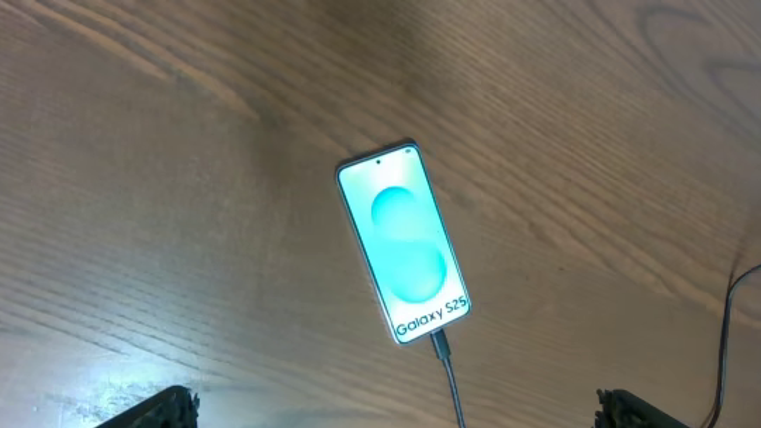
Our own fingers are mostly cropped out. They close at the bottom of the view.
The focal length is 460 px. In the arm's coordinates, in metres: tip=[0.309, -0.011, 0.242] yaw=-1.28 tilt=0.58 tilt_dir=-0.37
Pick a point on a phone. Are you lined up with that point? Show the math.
Phone: pixel (383, 178)
Going straight down, the gripper lands at: (263, 296)
Gap right in the image ≈ 0.086 m
Gap up in the image ≈ 0.089 m
Image right, in the arm's axes = (cos(yaw), sin(yaw)) = (cos(-1.28), sin(-1.28)) = (0.287, -0.958)
Image up, in the arm's axes = (-sin(yaw), cos(yaw)) = (0.958, 0.287)
Move = gap right × image right + gap up × image up = 0.086 × (0.287, -0.958) + 0.089 × (0.958, 0.287) = (0.110, -0.057) m
Target = tip + move = (0.309, -0.011) + (0.110, -0.057) = (0.419, -0.068) m
Length of the move = √(0.110² + (-0.057)²) = 0.124 m
Lined up (within 0.02 m)? 0.124 ≥ 0.02, so no
